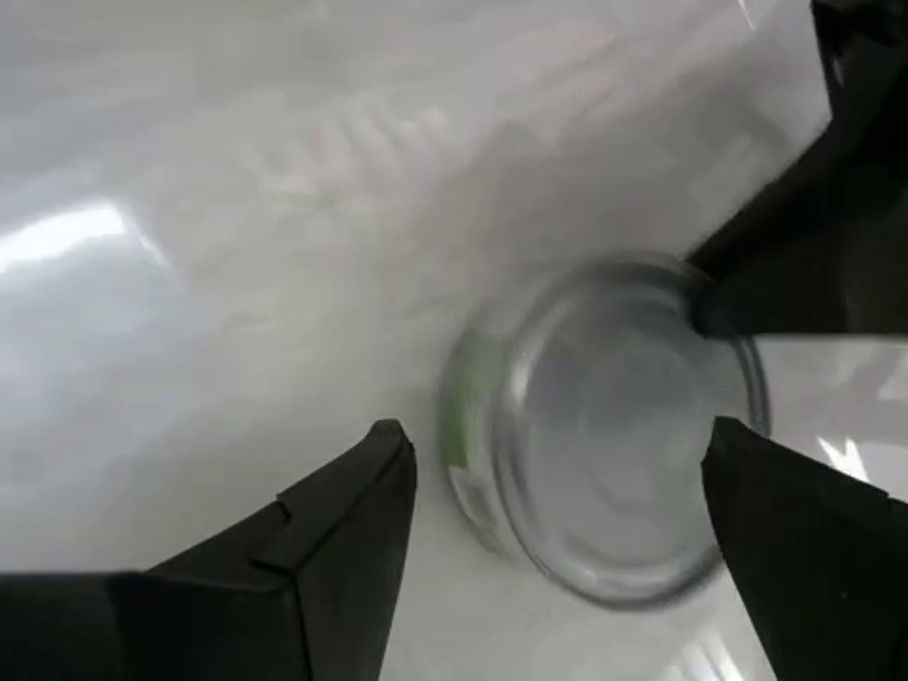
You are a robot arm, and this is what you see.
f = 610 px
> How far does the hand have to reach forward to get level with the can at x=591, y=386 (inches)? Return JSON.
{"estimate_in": 1.4}
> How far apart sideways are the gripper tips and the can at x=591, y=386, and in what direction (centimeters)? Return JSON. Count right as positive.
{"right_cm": 1.1}
